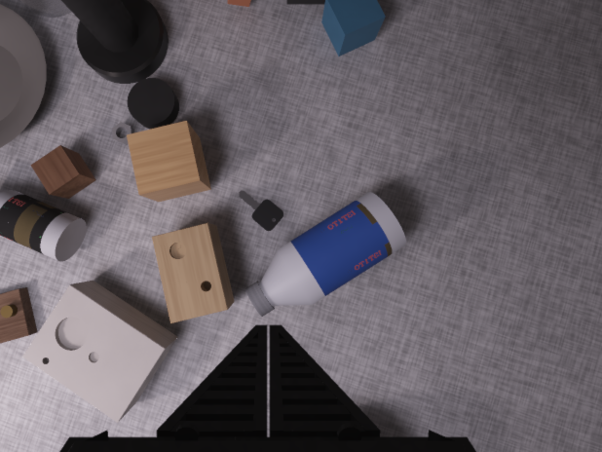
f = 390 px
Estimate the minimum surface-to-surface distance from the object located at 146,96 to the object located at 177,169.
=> 1.8cm
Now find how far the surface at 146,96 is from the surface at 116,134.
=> 5.0cm
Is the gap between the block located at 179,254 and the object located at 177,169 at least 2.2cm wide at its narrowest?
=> yes
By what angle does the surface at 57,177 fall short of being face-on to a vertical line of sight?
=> 0 degrees
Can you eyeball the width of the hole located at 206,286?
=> 1.0cm
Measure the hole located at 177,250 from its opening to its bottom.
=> 0.4cm
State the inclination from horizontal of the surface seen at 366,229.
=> 7 degrees
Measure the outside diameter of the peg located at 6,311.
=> 1.2cm
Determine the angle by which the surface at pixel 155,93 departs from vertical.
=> 90 degrees
